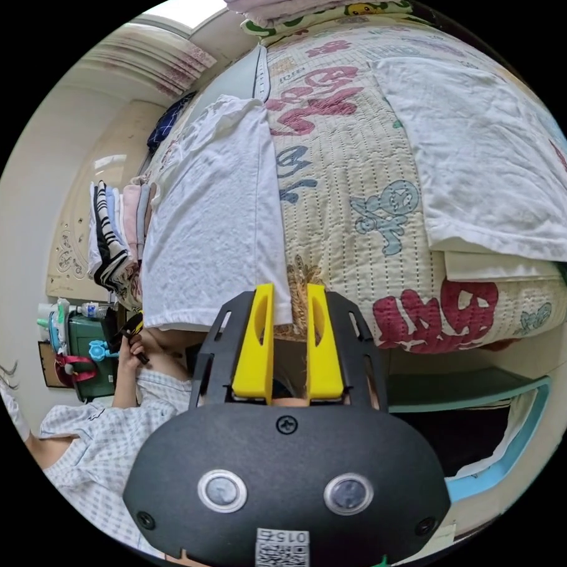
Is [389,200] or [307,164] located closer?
[389,200]

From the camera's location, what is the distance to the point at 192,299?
295mm

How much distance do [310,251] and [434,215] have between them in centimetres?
13.1

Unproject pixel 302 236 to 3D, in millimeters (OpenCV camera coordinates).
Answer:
(22, -54, 199)

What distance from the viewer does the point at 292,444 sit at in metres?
0.04

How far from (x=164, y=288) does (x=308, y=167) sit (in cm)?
41.0

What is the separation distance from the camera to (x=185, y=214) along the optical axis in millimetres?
351

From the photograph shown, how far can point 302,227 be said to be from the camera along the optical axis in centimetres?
20.0

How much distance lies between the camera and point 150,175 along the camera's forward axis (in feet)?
2.81

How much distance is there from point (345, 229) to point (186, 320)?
307 mm

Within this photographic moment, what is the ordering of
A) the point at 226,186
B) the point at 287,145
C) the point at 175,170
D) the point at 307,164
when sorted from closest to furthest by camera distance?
the point at 307,164 < the point at 287,145 < the point at 226,186 < the point at 175,170

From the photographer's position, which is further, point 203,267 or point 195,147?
point 195,147

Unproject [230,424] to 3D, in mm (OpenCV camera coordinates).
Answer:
(-17, 44, 42)

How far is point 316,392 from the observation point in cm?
5.8

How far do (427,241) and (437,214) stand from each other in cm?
2.8

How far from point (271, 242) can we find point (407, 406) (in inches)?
16.66

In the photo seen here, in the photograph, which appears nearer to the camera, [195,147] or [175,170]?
[195,147]

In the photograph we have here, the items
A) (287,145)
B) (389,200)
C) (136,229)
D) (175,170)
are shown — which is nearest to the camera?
(389,200)

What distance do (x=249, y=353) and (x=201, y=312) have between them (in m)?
0.24

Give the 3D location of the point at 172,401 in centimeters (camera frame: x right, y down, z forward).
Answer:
(-38.5, 39.6, 44.4)

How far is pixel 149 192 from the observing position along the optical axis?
65.9 cm

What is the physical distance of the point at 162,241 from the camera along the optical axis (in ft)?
1.38

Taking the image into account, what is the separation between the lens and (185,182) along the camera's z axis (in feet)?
1.27
